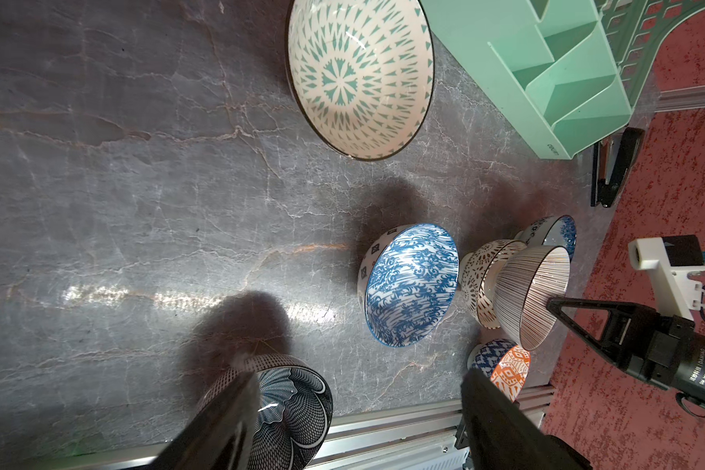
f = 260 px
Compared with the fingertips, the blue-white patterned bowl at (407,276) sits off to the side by 5.6 centimetres right.
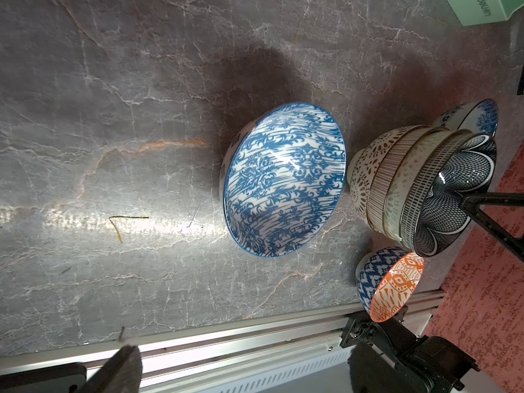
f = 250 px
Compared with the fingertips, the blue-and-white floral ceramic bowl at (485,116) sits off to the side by 31.5 centimetres right.
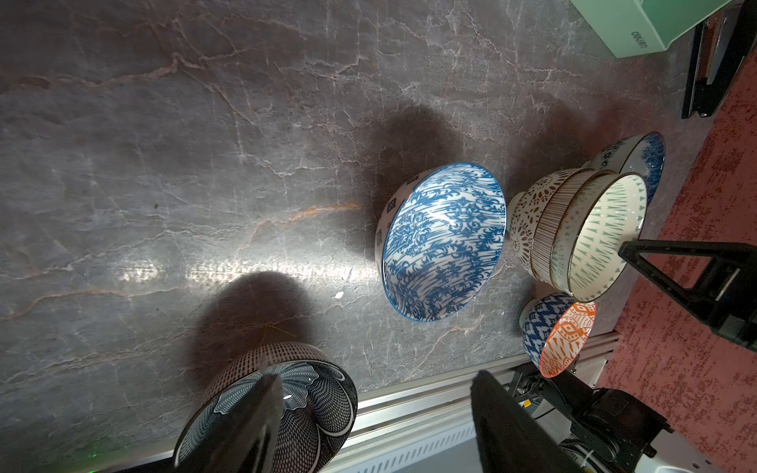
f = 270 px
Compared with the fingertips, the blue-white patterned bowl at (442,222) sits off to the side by 6.2 centimetres right.
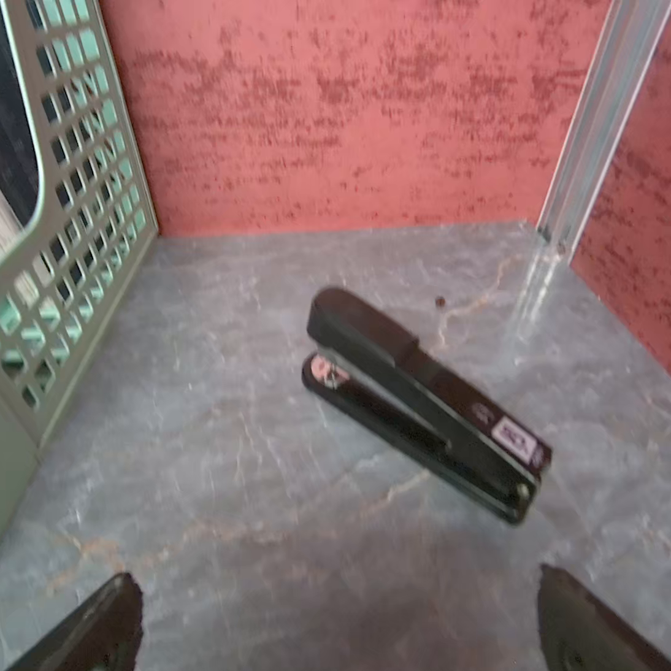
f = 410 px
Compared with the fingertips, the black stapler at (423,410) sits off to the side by 4.6 centimetres right.
